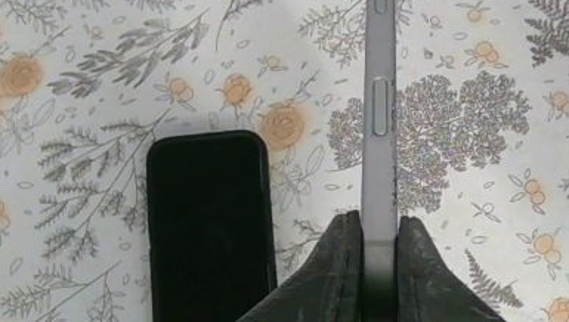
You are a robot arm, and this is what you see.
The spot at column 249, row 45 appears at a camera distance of 42.7 cm.
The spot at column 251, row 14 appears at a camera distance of 43.0 cm.
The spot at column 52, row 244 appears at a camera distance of 42.8 cm.
